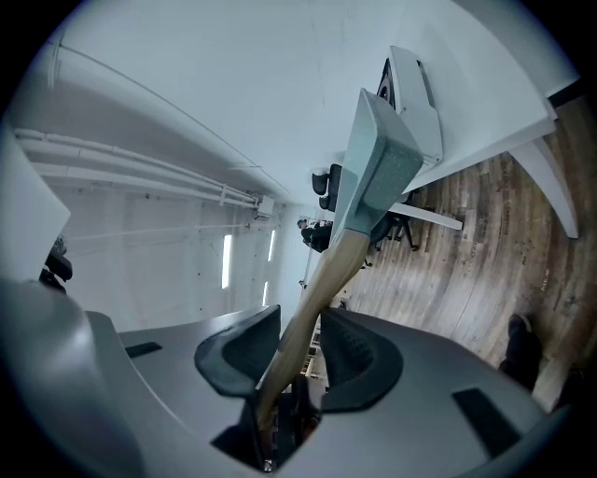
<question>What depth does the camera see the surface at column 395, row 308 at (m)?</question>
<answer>approx. 1.298 meters</answer>
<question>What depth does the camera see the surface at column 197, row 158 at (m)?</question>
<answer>approx. 1.805 meters</answer>
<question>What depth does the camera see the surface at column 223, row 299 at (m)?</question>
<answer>approx. 4.012 meters</answer>
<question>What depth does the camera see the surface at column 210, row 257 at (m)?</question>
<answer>approx. 3.349 meters</answer>
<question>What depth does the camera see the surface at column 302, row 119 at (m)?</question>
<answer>approx. 0.849 meters</answer>
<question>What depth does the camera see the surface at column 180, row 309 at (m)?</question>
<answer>approx. 2.522 meters</answer>
